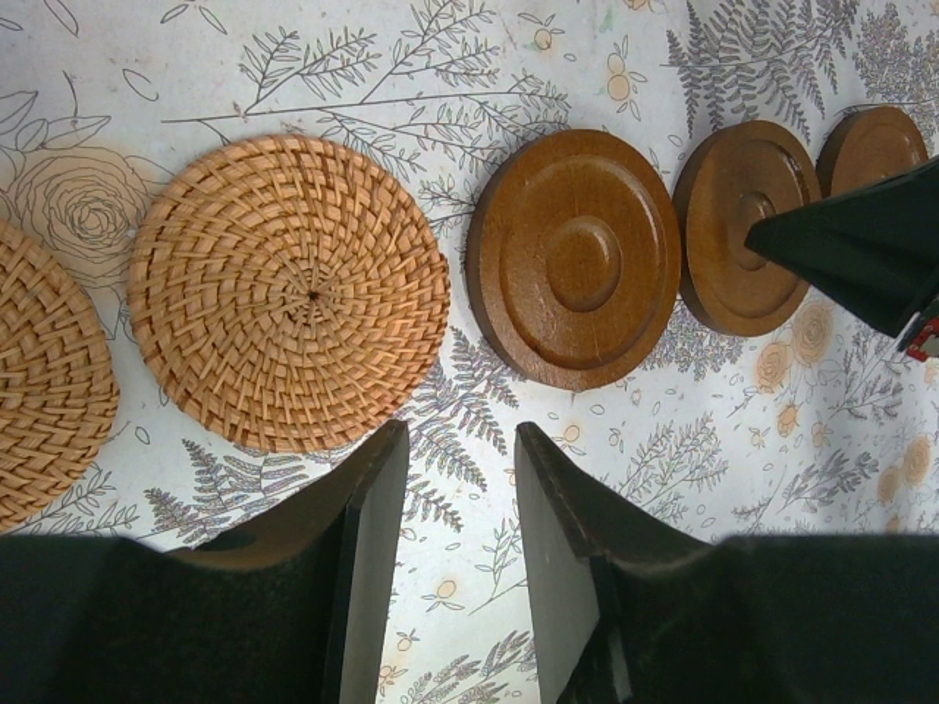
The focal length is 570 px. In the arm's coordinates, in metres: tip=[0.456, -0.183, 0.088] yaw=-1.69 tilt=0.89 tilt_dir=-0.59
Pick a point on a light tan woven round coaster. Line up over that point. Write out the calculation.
Light tan woven round coaster: at (288, 297)
Spot straight below the gripper: (369, 393)
Gap right in the image ≈ -0.028 m
Gap up in the image ≈ 0.035 m
Image right, in the arm's axes = (cos(yaw), sin(yaw)) = (cos(-1.69), sin(-1.69)) = (-0.119, -0.993)
Image up, in the arm's axes = (-sin(yaw), cos(yaw)) = (0.993, -0.119)
Move = gap right × image right + gap up × image up = -0.028 × (-0.119, -0.993) + 0.035 × (0.993, -0.119) = (0.038, 0.024) m
Target = tip + move = (0.456, -0.183) + (0.038, 0.024) = (0.494, -0.159) m
Length of the move = √(0.038² + 0.024²) = 0.045 m
Lined up before the move (within 0.02 m)? 0.045 ≥ 0.02, so no
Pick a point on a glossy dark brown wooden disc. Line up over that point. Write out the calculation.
Glossy dark brown wooden disc: at (572, 248)
Spot straight below the gripper: (369, 393)
Gap right in the image ≈ 0.090 m
Gap up in the image ≈ 0.055 m
Image right, in the arm's axes = (cos(yaw), sin(yaw)) = (cos(-1.69), sin(-1.69)) = (-0.119, -0.993)
Image up, in the arm's axes = (-sin(yaw), cos(yaw)) = (0.993, -0.119)
Move = gap right × image right + gap up × image up = 0.090 × (-0.119, -0.993) + 0.055 × (0.993, -0.119) = (0.044, -0.096) m
Target = tip + move = (0.456, -0.183) + (0.044, -0.096) = (0.500, -0.279) m
Length of the move = √(0.044² + (-0.096)²) = 0.106 m
Lined up before the move (within 0.02 m)? 0.106 ≥ 0.02, so no
